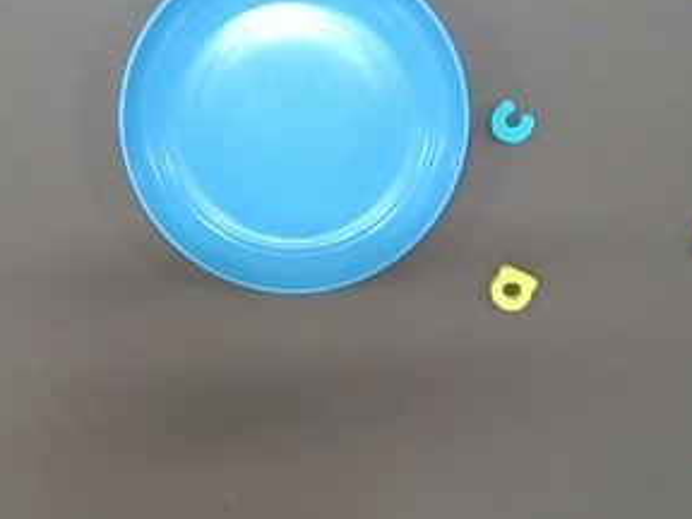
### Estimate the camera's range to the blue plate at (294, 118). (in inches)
I'd say 21.5 in.

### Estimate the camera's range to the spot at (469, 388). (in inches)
Around 23.4 in.

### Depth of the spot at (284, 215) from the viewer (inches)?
22.0 in.

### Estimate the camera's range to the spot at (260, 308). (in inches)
The camera is 22.7 in from the spot at (260, 308).

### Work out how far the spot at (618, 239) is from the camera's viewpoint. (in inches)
Around 22.7 in.

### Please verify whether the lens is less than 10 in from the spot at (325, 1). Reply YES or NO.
NO

